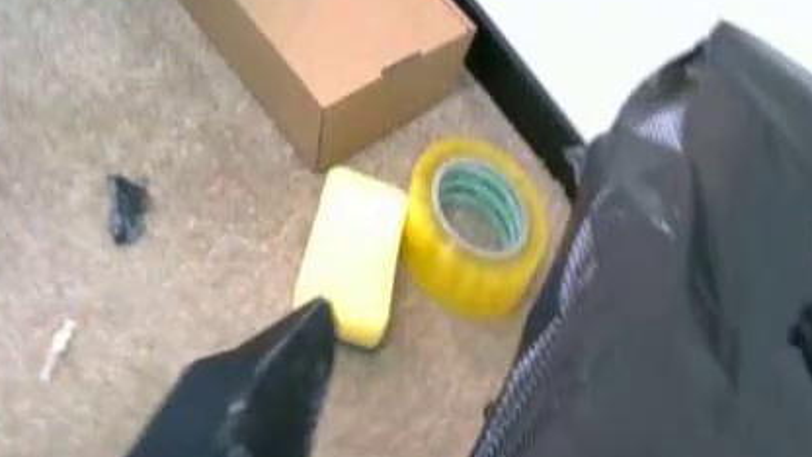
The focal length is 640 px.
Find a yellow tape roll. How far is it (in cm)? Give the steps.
Location: (463, 176)
Edge pixels: (406, 220), (545, 236)
Span in the image = √((545 − 406)² + (236 − 220)²) = 140 px
Real span ≈ 12.1 cm
Distance from the camera = focal length × real span ÷ span in the image = 640 × 12.1 ÷ 140 = 55.3 cm
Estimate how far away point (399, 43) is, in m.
0.575
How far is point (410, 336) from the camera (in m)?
0.508
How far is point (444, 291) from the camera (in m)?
0.521
